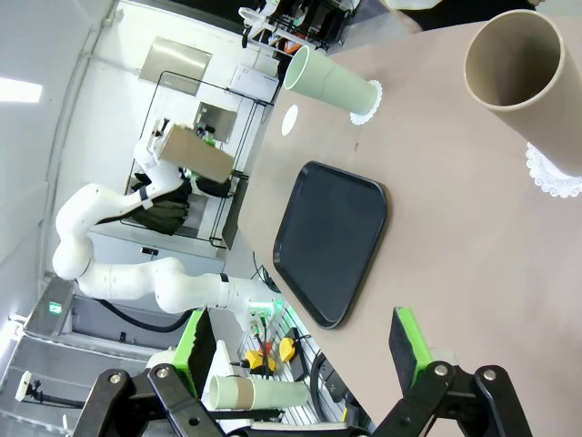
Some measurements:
Prompt: please estimate depth for the spot at pixel 211,198
Report lengths in centimeters. Round it.
Response: around 444 centimetres

Prompt: Along the viewing direction, how far away is the spot at pixel 169,116, in centimeters? Round it.
Response: around 387 centimetres

Prompt: Please estimate how far the spot at pixel 211,198 lies from the spot at pixel 434,150. Report lengths in centimeters. Round it.
Response: around 424 centimetres

Prompt: How far is the spot at pixel 434,150 from where the picture was taken, in centimeters? Round it.
Response: around 42 centimetres

Prompt: How much distance lies between the spot at pixel 40,188 and the spot at pixel 363,248, point to point, in centimeters? Round it.
Response: around 422 centimetres

Prompt: What's the 3D distance the spot at pixel 474,188 to the spot at pixel 169,116, in centimeters? Round it.
Response: around 420 centimetres

